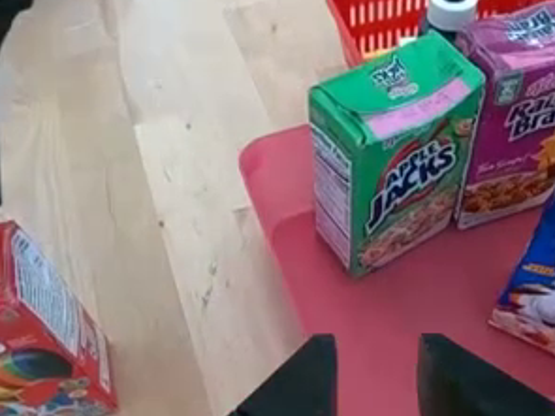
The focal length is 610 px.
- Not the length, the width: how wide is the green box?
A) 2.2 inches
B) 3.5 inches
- B
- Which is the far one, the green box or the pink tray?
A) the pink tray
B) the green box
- A
